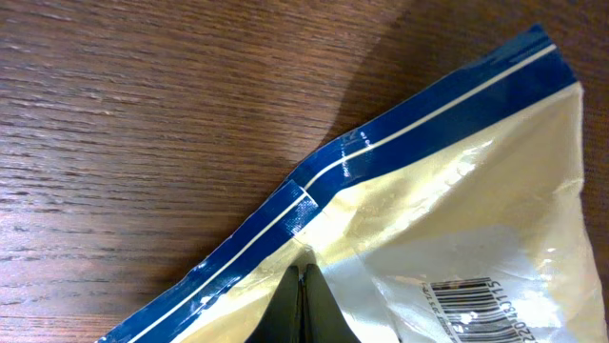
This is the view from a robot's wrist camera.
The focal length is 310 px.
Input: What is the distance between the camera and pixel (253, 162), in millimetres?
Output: It's roughly 77 mm from the lens.
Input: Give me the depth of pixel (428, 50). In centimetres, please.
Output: I'd estimate 7.1 cm.
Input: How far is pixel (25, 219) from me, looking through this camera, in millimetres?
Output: 75 mm.
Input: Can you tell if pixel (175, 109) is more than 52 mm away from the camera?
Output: yes
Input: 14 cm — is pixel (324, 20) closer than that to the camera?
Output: yes
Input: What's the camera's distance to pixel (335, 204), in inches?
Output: 3.3 in or so.
